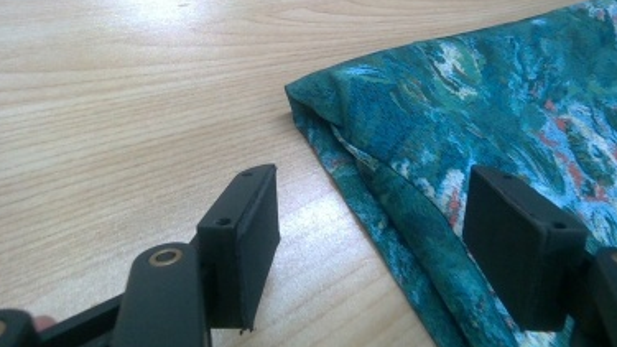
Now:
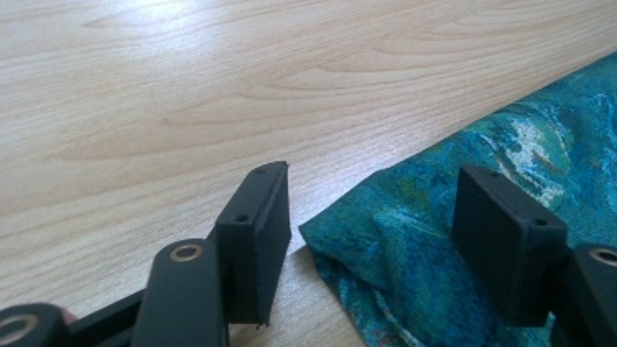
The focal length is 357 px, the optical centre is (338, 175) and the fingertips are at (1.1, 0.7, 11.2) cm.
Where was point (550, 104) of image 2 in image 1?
[470, 37]
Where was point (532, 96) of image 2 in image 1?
[460, 34]
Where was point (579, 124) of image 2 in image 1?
[492, 52]
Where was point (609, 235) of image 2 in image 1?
[508, 127]
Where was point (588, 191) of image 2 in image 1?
[496, 98]
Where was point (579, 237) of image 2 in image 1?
[486, 123]
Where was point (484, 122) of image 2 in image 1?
[420, 43]
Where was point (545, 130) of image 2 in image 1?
[463, 53]
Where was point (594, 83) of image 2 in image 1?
[507, 29]
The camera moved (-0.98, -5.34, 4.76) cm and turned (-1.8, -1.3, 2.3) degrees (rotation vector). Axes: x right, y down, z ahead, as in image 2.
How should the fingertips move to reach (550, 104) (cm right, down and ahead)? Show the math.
Match in image 1: (470, 37)
Lens distortion: small
With the camera's turn undone = (470, 37) rotated by (1.8, 1.3, -2.3) degrees = (475, 17)
Shift in y = 17 - 104 = -87 px
Pixels from centre = 17 - 175 = -158 px
Depth = (focal length * move down - pixels from centre * move ahead) / shift = (357 * (-5.34) - (-158) * 4.76) / (-87) = (-1906.38 - (-752.08)) / (-87) = -1154.3 / (-87) = 13.3 cm
Right of the camera = (x - centre x) * depth / focal length = (550 - 338) * 13.3 / 357 = 7.9 cm
Down from the camera = (y - centre y) * depth / focal length = (104 - 175) * 13.3 / 357 = -2.6 cm
Offset = (right, down, depth) - fingertips = (7.9, -2.6, 13.3) - (1.1, 0.7, 11.2) = (6.8, -3.3, 2.1) cm
Between the fingers? no
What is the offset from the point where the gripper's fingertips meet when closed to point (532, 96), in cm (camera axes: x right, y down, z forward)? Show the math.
Match in image 1: (460, 34)
Lens distortion: small
With the camera's turn undone = (460, 34) rotated by (1.8, 1.3, -2.3) degrees = (465, 15)
Shift in y = 15 - 96 = -81 px
Pixels from centre = 15 - 175 = -160 px
Depth = (focal length * move down - pixels from centre * move ahead) / shift = (357 * (-5.34) - (-160) * 4.76) / (-81) = (-1906.38 - (-761.6)) / (-81) = -1144.78 / (-81) = 14.1 cm
Right of the camera = (x - centre x) * depth / focal length = (532 - 338) * 14.1 / 357 = 7.7 cm
Down from the camera = (y - centre y) * depth / focal length = (96 - 175) * 14.1 / 357 = -3.1 cm
Offset = (right, down, depth) - fingertips = (7.7, -3.1, 14.1) - (1.1, 0.7, 11.2) = (6.6, -3.8, 2.9) cm
Between the fingers? no
